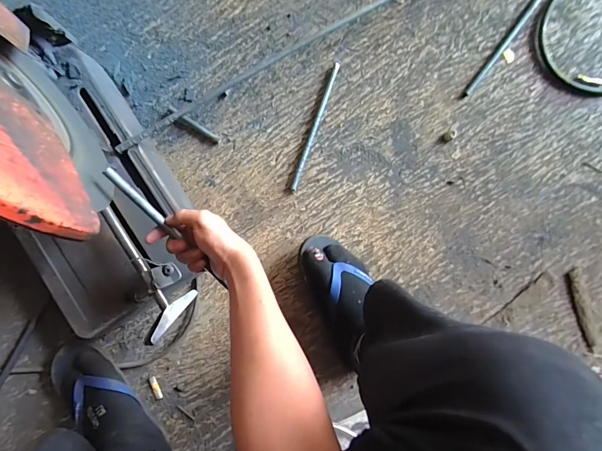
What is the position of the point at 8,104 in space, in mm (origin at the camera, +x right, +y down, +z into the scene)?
(-248, -103, 266)

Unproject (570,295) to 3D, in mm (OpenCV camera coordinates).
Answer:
(489, 127, 615)

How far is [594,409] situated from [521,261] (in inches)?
21.21

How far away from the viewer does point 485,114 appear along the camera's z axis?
63.1 centimetres

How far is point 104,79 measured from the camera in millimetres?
562

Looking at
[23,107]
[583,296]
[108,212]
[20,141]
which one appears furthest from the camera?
[583,296]

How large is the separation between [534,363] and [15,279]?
753 millimetres

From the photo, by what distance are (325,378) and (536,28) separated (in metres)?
0.77

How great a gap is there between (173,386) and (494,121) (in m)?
0.77

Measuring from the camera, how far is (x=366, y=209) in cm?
62.1

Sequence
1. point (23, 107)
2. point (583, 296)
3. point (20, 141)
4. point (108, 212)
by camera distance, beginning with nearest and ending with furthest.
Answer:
point (20, 141) → point (23, 107) → point (108, 212) → point (583, 296)

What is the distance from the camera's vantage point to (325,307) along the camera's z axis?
0.55m

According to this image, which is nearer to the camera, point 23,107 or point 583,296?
point 23,107

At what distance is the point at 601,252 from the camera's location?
0.63 m

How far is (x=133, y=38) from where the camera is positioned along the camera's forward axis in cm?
61.2

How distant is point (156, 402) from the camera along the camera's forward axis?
58.6 centimetres

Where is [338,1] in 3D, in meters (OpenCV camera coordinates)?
(0.071, -0.430, 0.626)

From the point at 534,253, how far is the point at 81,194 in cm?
71.5

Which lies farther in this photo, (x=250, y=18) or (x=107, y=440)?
(x=250, y=18)

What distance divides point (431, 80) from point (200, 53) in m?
0.45

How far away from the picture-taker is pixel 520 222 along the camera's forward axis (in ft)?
2.05

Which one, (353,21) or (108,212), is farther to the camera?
(353,21)

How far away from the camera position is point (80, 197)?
292 mm
